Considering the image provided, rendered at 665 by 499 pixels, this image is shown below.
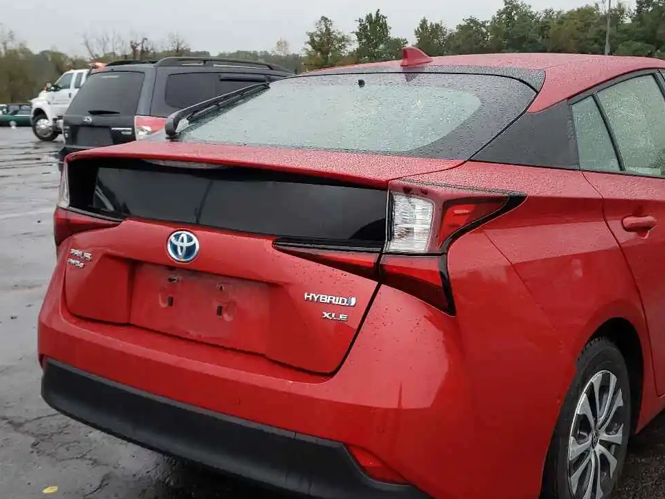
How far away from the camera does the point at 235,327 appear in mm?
2457

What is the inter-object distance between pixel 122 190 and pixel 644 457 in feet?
7.70

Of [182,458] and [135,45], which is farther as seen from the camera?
[135,45]

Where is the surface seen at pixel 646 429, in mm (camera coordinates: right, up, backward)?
(1431, -820, -3733)

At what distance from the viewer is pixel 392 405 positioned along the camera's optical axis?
217 cm

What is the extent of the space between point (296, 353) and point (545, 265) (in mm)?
766

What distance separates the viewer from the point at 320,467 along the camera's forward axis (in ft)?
7.36

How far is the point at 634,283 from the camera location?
2.84 meters

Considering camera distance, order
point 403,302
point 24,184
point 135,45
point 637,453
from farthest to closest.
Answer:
point 135,45, point 24,184, point 637,453, point 403,302

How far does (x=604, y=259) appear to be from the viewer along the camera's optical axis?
2.67m

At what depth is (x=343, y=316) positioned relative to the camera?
2239 mm

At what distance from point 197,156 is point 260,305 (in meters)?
0.51

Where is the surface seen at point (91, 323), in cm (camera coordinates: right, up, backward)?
(-78, -24, -284)

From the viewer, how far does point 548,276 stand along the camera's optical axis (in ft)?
8.01

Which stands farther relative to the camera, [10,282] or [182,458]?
[10,282]

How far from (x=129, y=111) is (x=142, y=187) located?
8312mm

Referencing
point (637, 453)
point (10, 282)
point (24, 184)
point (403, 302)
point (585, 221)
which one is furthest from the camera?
point (24, 184)

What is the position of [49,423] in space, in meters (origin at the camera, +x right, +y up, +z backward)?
(-1.28, -0.79, -3.93)

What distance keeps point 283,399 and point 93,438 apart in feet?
5.82

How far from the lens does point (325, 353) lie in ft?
7.44

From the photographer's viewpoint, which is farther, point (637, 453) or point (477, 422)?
point (637, 453)

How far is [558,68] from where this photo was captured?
10.1 feet

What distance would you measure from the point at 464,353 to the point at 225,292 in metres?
0.72
